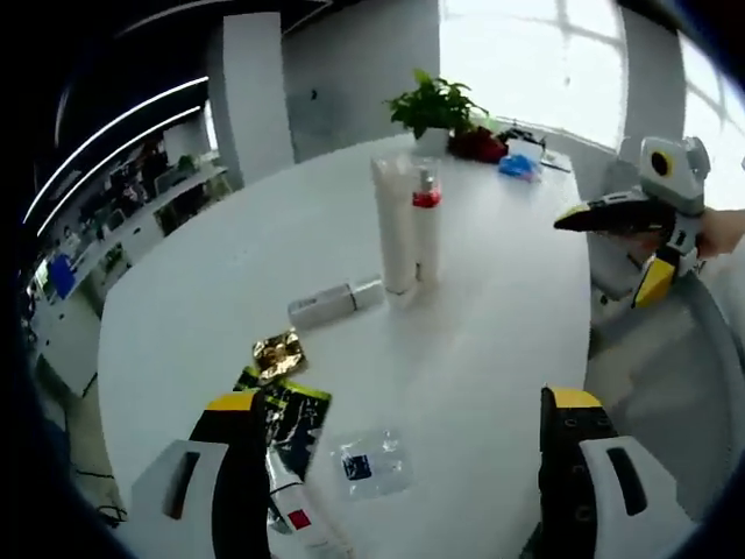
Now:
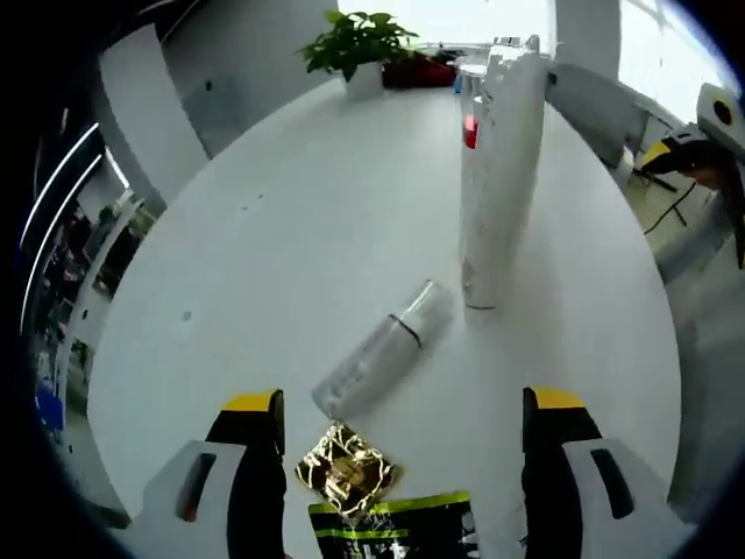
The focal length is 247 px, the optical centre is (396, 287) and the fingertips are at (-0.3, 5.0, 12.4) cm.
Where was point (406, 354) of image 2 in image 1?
[346, 309]
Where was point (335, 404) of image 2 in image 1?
[294, 315]
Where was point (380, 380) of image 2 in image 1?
[324, 312]
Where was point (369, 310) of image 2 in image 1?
[340, 277]
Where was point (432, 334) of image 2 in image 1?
[366, 305]
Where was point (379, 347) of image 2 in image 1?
[332, 297]
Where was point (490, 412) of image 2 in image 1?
[375, 358]
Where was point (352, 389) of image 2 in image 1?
[306, 308]
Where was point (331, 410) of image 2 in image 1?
[291, 318]
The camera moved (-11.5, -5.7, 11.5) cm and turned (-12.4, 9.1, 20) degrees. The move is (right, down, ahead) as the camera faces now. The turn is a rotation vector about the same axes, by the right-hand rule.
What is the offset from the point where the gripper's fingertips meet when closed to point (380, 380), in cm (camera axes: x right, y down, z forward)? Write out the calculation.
Match in image 1: (324, 312)
Lens distortion: small
With the camera's turn undone = (324, 312) rotated by (12.4, -9.1, -20) degrees = (285, 291)
Shift in x = 285 - 380 = -95 px
Pixels from centre = 285 - 396 = -111 px
Depth = (focal length * move right - pixels from centre * move ahead) / shift = (247 * (-11.5) - (-111) * 11.5) / (-95) = (-2840.5 - (-1276.5)) / (-95) = -1564 / (-95) = 16.5 cm
Right of the camera ≈ -1.2 cm
Down from the camera ≈ 6.5 cm
Offset = (right, down, depth) - fingertips = (-1.2, 6.5, 16.5) - (-0.3, 5.0, 12.4) = (-0.9, 1.5, 4.1) cm
If I closed now, would that point be between the fingertips? no
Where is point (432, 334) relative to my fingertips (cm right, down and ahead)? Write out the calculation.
Match in image 1: (366, 305)
Lens distortion: small
With the camera's turn undone = (366, 305) rotated by (12.4, -9.1, -20) degrees = (324, 269)
Shift in x = 324 - 432 = -108 px
Pixels from centre = 324 - 396 = -72 px
Depth = (focal length * move right - pixels from centre * move ahead) / shift = (247 * (-11.5) - (-72) * 11.5) / (-108) = (-2840.5 - (-828)) / (-108) = -2012.5 / (-108) = 18.6 cm
Right of the camera ≈ 2.7 cm
Down from the camera ≈ 3.7 cm
Offset = (right, down, depth) - fingertips = (2.7, 3.7, 18.6) - (-0.3, 5.0, 12.4) = (3.0, -1.3, 6.2) cm
If I closed now, would that point be between the fingertips? no
